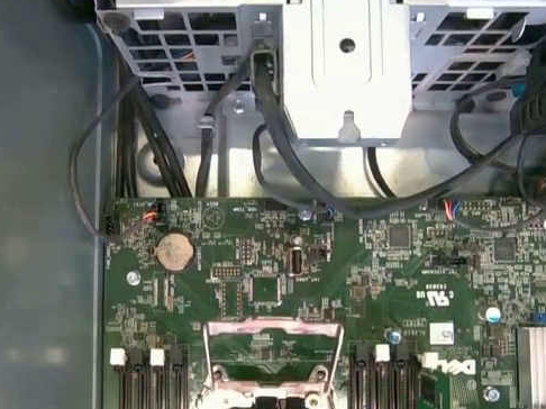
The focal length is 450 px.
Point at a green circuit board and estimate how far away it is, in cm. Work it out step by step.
Location: (416, 281)
Opposite edges: (104, 335), (521, 343)
Apparent span = √((521 − 104)² + (343 − 335)²) = 417 px
Physical span ≈ 22.7 cm
Depth = focal length × physical span / apparent span = 450 × 22.7 / 417 = 24.5 cm
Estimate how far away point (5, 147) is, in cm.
15.2
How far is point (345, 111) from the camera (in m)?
0.166
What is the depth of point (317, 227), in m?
0.245
